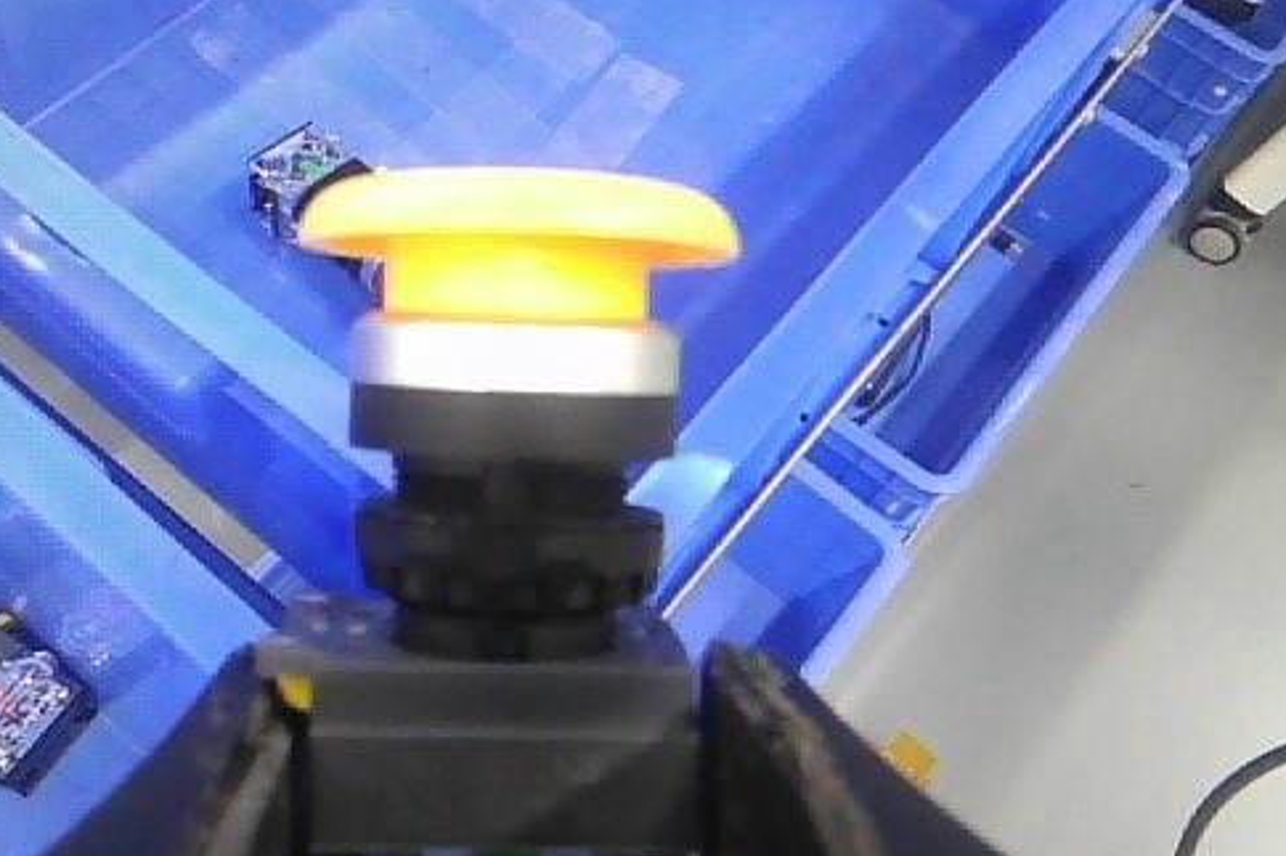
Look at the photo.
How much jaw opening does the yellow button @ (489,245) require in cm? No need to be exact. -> approx. 1 cm
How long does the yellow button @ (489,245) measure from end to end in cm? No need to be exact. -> approx. 3 cm
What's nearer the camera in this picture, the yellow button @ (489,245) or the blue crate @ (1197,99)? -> the yellow button
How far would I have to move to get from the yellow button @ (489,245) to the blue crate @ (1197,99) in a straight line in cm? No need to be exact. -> approx. 129 cm
